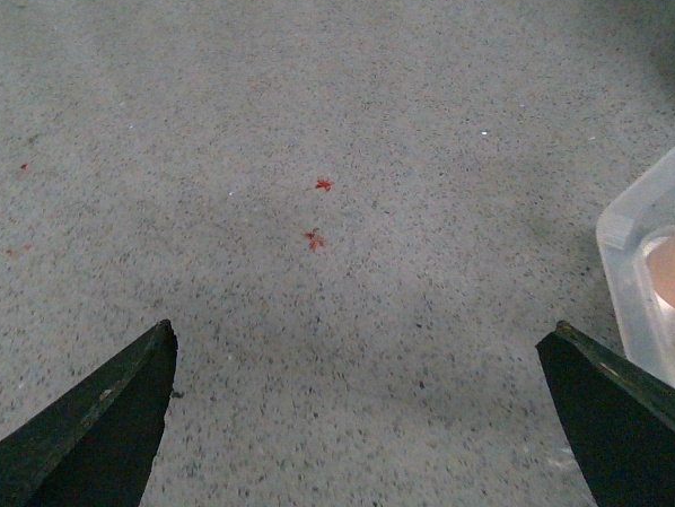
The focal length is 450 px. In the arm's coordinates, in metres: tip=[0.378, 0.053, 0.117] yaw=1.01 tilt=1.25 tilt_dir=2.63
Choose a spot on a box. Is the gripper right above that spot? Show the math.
Box: at (645, 271)
Going straight down, the gripper lands at: (372, 492)
Error right in the image ≈ 0.141 m
Error up in the image ≈ 0.085 m
Image right, in the arm's axes = (cos(yaw), sin(yaw)) = (cos(1.01), sin(1.01)) = (0.532, 0.847)
Image up, in the arm's axes = (-sin(yaw), cos(yaw)) = (-0.847, 0.532)
Move = error right * image right + error up * image up = 0.141 * (0.532, 0.847) + 0.085 * (-0.847, 0.532) = (0.003, 0.165) m
New position = tip + move = (0.378, 0.053) + (0.003, 0.165) = (0.381, 0.218) m
Distance to move = sqrt(0.003^2 + 0.165^2) = 0.165 m
Lined up (within 0.02 m)? 0.165 >= 0.02, so no
